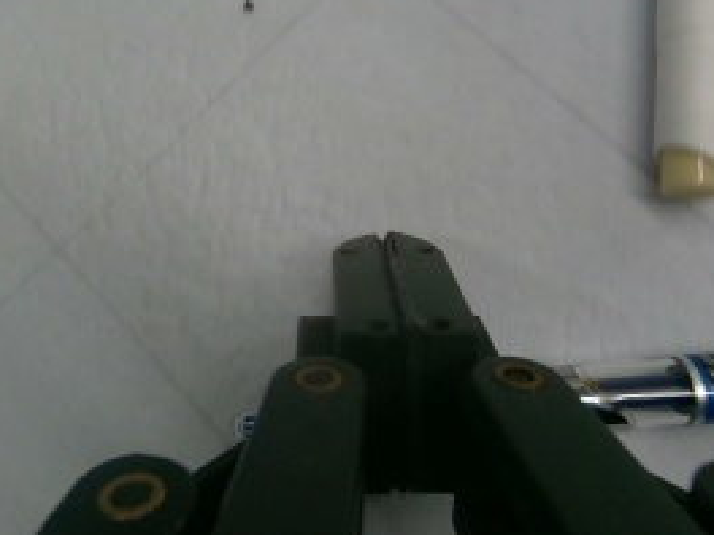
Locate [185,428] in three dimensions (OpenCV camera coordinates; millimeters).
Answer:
(-33, 31, 111)

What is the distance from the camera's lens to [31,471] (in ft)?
0.37

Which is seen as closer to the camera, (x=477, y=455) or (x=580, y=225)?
(x=477, y=455)

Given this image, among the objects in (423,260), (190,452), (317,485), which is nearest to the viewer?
(317,485)

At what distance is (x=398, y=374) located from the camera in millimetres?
77

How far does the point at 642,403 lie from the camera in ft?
0.33

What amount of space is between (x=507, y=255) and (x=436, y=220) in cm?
1.5

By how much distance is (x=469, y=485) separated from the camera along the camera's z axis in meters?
0.07

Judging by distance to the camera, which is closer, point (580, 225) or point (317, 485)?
point (317, 485)

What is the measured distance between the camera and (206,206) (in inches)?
4.62

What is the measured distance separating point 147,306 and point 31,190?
0.120 ft

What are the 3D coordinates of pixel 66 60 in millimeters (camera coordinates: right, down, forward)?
(-64, -45, 124)

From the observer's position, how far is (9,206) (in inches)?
4.72

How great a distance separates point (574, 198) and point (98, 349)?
0.319ft

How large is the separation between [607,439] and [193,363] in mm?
77

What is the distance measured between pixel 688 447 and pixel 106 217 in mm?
118

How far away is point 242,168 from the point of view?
118 millimetres

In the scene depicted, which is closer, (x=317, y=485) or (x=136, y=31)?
(x=317, y=485)

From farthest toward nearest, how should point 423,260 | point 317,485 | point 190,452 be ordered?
1. point 190,452
2. point 423,260
3. point 317,485

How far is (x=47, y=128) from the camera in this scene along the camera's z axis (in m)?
0.12

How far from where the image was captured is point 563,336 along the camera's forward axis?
0.11 metres

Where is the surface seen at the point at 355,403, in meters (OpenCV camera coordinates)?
(0.000, 0.015, 0.067)

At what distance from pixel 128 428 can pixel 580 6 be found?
0.402ft
